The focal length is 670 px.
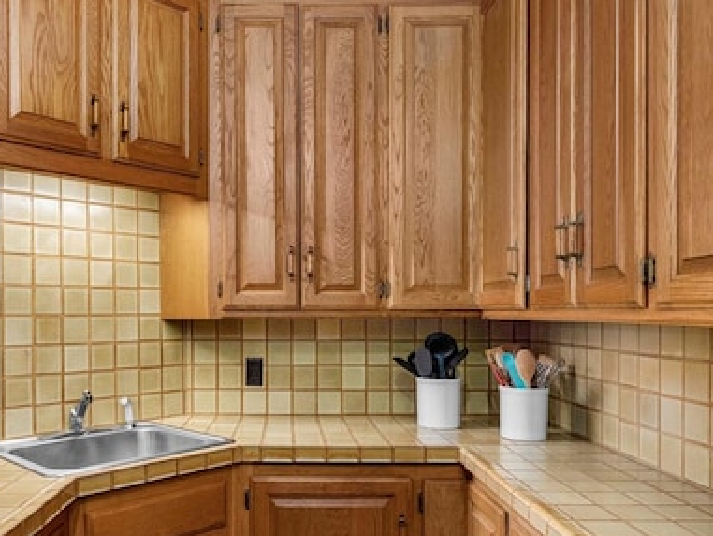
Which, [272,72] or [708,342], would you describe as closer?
[708,342]

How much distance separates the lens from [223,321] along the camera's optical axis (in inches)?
96.4

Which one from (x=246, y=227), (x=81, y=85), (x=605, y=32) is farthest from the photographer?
(x=246, y=227)

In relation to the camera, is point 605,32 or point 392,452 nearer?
point 605,32

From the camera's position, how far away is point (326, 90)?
2.20 m

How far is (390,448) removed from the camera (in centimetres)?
195

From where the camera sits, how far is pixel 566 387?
2.26 meters

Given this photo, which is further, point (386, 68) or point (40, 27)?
point (386, 68)

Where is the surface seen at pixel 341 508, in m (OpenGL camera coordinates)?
(-0.05, -0.70, -1.94)

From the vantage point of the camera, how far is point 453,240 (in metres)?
2.22

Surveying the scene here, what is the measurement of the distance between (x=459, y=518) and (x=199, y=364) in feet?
3.46

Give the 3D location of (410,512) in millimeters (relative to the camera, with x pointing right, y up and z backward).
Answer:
(154, -709, -1948)

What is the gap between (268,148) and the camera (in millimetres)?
2166

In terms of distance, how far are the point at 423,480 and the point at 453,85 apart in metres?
1.23

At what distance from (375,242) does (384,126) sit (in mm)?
371

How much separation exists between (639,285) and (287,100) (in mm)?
1275

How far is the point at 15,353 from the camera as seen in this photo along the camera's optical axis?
1.92m

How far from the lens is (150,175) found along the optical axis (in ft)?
6.43

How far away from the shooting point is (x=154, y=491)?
169 cm

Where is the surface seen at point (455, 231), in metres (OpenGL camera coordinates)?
(0.31, 0.11, -2.22)

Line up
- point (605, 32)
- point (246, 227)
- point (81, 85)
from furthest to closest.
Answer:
point (246, 227), point (81, 85), point (605, 32)

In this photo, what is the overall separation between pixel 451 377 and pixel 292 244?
0.70m

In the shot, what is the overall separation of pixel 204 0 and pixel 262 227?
2.42ft
